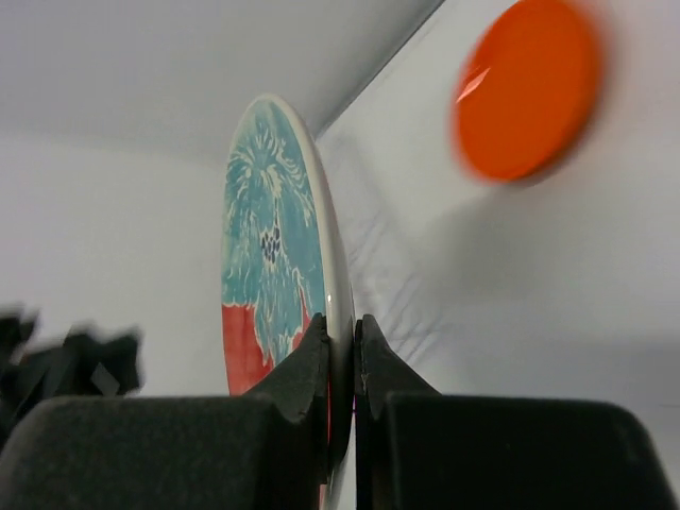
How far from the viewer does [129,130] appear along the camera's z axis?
0.827 meters

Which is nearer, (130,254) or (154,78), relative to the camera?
(154,78)

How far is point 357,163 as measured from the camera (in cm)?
63.8

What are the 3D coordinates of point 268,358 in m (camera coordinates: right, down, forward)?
(-0.041, 0.054, 0.224)

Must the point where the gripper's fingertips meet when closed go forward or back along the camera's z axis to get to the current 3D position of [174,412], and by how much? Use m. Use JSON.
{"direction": "back", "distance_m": 0.115}

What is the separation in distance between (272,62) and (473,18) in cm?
33.0

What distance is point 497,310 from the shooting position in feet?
1.244

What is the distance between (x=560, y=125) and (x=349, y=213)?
1.231 ft

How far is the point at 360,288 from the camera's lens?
0.608 m

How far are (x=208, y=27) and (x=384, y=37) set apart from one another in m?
0.244

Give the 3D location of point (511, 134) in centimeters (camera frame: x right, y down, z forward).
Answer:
(14.4, -10.7, 36.1)

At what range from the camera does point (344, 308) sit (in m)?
0.121

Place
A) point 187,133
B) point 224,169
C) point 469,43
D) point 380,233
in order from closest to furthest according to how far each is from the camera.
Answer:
point 469,43 → point 380,233 → point 187,133 → point 224,169

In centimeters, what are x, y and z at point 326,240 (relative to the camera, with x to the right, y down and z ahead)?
(-0.6, -0.5, 12.7)

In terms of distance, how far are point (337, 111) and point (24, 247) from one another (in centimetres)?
64.1

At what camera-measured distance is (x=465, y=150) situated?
15.81 inches

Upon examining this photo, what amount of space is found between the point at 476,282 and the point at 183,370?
0.687 m

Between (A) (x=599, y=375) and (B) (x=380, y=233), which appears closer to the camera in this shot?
(A) (x=599, y=375)

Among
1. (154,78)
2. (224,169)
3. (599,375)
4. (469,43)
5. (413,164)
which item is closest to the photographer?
(599,375)

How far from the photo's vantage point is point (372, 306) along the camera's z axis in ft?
1.884

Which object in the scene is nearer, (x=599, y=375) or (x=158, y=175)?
(x=599, y=375)

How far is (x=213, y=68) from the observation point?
0.655 meters

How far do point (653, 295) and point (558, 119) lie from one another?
144 mm

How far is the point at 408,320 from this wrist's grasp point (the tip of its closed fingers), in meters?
0.363

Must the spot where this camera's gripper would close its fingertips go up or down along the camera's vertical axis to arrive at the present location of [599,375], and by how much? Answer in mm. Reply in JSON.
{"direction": "down", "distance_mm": 60}

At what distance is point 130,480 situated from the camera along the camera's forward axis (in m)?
0.030

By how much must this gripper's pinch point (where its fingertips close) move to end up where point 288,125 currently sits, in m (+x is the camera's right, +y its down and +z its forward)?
(-0.020, -0.074, 0.012)
